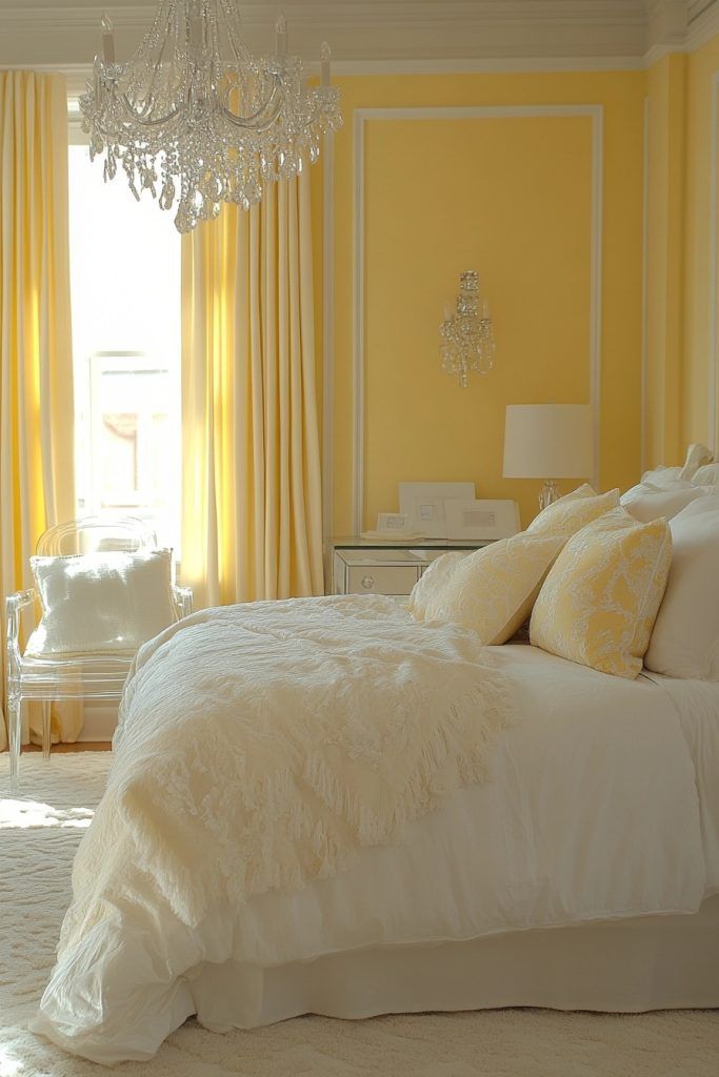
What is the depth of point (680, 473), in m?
3.54
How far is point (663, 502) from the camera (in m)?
3.18
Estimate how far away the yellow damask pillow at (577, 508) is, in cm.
318.7
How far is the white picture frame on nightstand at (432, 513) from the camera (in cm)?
496.9
